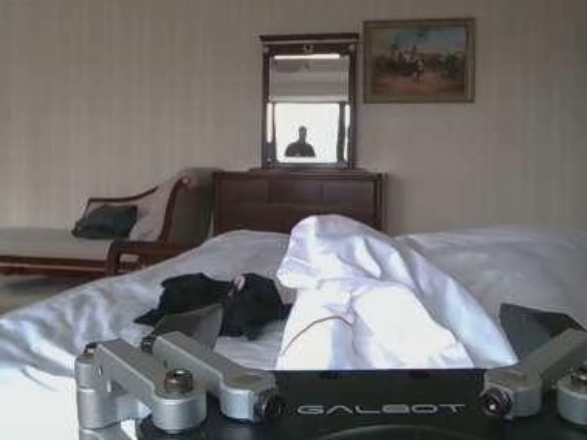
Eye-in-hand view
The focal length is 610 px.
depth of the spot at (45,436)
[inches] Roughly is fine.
37 in
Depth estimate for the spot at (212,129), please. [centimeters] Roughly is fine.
470 cm
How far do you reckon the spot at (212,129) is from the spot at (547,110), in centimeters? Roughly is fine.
247 cm
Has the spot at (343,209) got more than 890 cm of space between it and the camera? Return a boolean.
false
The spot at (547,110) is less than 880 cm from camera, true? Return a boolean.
true
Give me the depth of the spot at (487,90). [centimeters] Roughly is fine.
423 cm
